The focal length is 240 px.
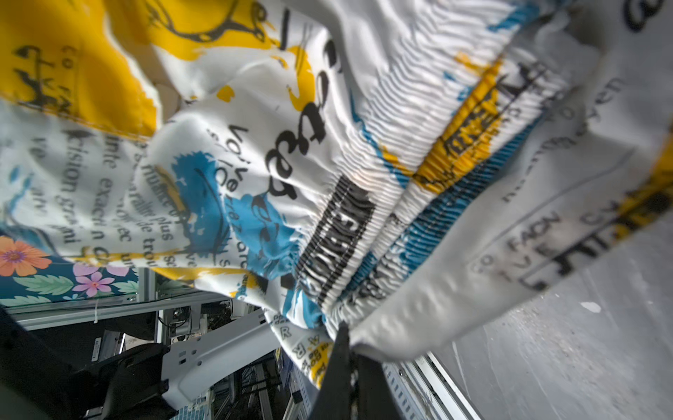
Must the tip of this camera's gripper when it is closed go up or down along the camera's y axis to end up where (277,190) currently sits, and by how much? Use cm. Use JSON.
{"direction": "up", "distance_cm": 5.6}

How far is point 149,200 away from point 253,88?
7.0cm

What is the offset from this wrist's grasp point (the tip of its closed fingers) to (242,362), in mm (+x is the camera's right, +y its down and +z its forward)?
(-156, 164, 244)

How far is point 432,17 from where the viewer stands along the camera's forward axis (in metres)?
0.065

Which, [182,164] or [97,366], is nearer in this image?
[182,164]

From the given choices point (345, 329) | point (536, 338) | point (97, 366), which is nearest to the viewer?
point (345, 329)

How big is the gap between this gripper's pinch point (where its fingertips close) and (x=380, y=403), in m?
0.037

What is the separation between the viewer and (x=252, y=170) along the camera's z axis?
10.5 centimetres

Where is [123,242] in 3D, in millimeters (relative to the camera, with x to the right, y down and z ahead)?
(-109, 17, 112)

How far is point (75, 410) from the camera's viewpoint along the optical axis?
0.257m

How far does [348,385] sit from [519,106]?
0.279ft

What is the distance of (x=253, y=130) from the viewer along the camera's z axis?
0.327 feet

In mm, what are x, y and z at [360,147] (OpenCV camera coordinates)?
(4, -19, 86)

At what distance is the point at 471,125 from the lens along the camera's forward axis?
0.230ft

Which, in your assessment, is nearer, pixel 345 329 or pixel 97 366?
pixel 345 329

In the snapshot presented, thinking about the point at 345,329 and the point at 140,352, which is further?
the point at 140,352

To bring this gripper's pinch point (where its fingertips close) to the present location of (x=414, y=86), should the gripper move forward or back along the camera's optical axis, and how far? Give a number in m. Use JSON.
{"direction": "back", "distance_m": 0.023}

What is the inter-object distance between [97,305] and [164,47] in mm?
736

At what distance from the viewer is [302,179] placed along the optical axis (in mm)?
101

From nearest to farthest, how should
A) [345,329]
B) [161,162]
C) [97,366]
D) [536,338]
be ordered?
[345,329] < [161,162] < [536,338] < [97,366]

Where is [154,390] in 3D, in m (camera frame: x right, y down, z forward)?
(-0.245, 0.217, 0.292)

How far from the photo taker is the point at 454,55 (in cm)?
6.5

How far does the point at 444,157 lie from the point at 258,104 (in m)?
0.077

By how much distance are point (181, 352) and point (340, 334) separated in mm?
366

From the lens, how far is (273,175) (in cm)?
10.3

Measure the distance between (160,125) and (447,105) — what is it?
0.384 feet

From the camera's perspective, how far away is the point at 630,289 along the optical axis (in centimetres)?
20.6
